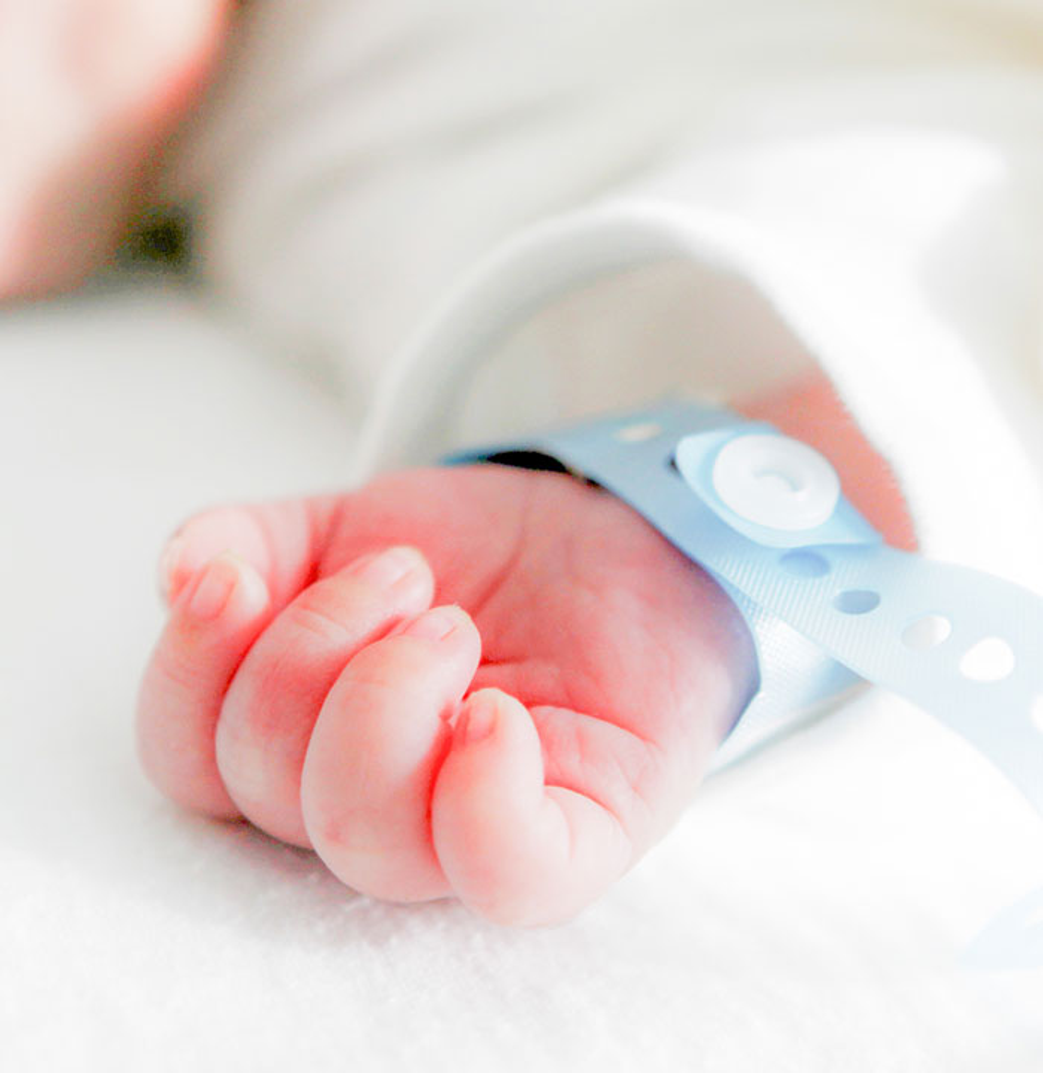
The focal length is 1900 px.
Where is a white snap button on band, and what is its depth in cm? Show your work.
Position in the image: (777, 482)
Edges: (714, 462), (836, 502)
Span in pixels = sqrt((836 - 714)^2 + (502 - 462)^2) = 128 px
Real span: about 1.1 cm
Distance = focal length * real span / span in pixels = 1900 * 1.1 / 128 = 16.3 cm
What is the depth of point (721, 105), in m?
0.22
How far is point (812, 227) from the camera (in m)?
0.20
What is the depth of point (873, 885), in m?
0.17
